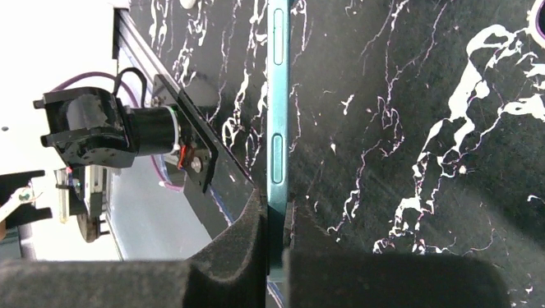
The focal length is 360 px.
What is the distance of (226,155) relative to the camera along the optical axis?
0.407 m

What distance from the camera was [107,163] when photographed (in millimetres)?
423

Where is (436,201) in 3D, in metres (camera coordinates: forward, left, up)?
(0.200, -0.096, -0.028)

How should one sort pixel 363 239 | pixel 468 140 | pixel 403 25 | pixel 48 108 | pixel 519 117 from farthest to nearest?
1. pixel 48 108
2. pixel 363 239
3. pixel 403 25
4. pixel 468 140
5. pixel 519 117

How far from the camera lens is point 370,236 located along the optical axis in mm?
244

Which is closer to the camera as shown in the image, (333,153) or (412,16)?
(412,16)

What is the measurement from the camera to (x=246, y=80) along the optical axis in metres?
0.350

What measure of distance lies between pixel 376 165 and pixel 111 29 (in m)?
0.616

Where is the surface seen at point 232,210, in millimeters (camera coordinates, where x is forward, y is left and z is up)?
(408, 45, -64)

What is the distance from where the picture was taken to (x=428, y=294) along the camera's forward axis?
0.101ft

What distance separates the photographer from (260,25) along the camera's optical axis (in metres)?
0.320

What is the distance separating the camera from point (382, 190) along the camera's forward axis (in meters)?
0.231

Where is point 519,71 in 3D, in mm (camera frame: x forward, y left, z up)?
(159, -117, 39)

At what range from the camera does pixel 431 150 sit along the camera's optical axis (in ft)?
0.656

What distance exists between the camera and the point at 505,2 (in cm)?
16.1

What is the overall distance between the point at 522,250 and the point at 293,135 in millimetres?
183

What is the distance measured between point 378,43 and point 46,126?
1.127ft

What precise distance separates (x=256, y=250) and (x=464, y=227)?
151mm

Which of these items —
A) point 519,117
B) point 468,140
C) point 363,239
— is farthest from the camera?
point 363,239

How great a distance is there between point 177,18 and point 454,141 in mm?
391

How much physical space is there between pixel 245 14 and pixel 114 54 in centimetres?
47.3

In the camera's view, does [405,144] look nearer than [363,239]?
Yes

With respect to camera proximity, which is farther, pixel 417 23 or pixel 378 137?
pixel 378 137
